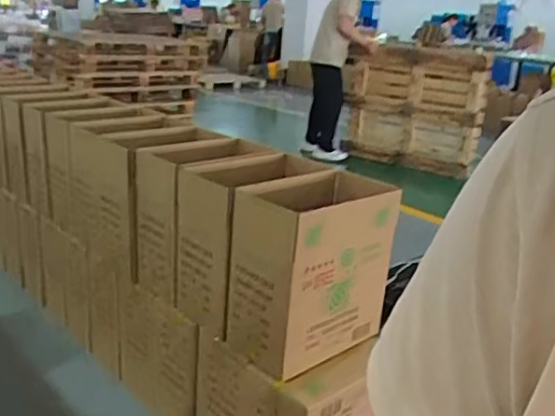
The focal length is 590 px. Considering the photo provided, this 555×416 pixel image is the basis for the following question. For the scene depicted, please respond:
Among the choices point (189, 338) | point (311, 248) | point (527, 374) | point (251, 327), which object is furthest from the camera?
point (189, 338)

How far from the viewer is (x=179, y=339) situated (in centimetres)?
149.1

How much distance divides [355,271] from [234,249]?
26.9 cm

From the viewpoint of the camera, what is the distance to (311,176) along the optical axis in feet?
4.43

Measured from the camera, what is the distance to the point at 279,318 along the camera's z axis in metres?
1.24

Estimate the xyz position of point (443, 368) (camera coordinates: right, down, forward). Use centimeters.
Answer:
(8.0, 7.8, 28.7)

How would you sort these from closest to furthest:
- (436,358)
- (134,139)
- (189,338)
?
(436,358) < (189,338) < (134,139)

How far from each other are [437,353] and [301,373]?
3.384ft

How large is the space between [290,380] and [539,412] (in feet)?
3.52

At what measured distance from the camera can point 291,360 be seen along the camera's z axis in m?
1.25

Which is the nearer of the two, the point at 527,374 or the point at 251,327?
the point at 527,374

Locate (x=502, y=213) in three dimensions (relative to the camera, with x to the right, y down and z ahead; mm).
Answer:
(92, 2, 243)

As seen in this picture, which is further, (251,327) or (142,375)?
(142,375)

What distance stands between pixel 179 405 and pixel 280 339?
42.8cm

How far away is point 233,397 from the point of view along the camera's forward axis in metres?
1.40

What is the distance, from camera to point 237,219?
1.25 m

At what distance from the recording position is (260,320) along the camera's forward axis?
4.038 ft

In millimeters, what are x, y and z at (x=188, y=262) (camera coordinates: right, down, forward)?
(-204, 125, 1354)

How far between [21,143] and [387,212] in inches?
56.67

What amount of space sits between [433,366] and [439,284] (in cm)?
4.1

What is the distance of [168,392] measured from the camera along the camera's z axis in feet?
5.02

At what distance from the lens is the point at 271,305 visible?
1.24 meters

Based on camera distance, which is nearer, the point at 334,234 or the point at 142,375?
the point at 334,234
